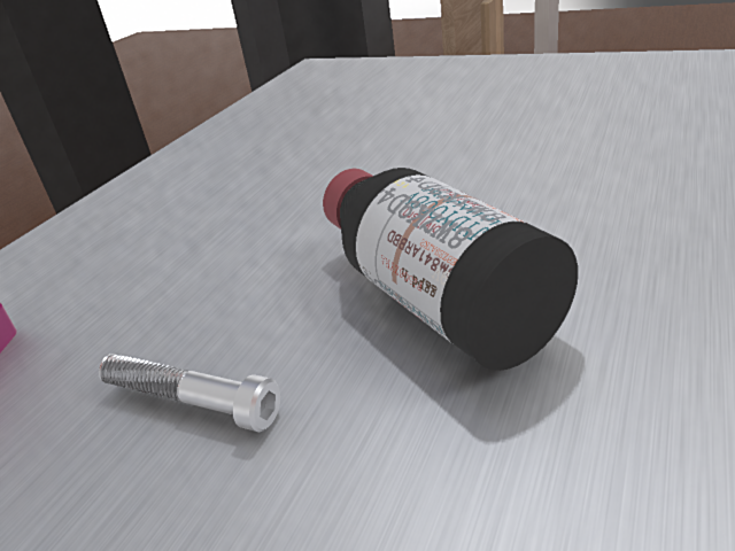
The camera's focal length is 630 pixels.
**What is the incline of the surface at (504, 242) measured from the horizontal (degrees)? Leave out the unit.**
10

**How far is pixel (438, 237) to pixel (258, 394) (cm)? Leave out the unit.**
8.2

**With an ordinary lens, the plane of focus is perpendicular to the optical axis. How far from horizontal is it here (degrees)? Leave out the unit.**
57

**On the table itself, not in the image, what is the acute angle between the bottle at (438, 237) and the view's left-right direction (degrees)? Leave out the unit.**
57

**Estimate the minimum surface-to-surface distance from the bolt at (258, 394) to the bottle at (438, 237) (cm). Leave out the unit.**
5.7

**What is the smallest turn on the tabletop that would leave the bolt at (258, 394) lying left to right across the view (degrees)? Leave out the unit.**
23

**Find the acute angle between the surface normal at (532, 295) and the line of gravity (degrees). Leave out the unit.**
90

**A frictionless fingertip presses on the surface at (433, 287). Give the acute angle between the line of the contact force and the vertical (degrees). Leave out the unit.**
69

